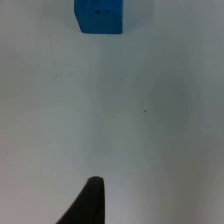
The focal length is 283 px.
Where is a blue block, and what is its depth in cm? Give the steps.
Pixel: (98, 16)
Opposite edges: (75, 17), (122, 17)
Size in pixels = 122 - 75 = 47 px
Real size ≈ 5.0 cm
Depth = focal length * real size / size in pixels = 283 * 5.0 / 47 = 30.1 cm
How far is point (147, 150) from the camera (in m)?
0.323
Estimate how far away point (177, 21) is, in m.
0.344
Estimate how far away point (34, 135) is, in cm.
33.1
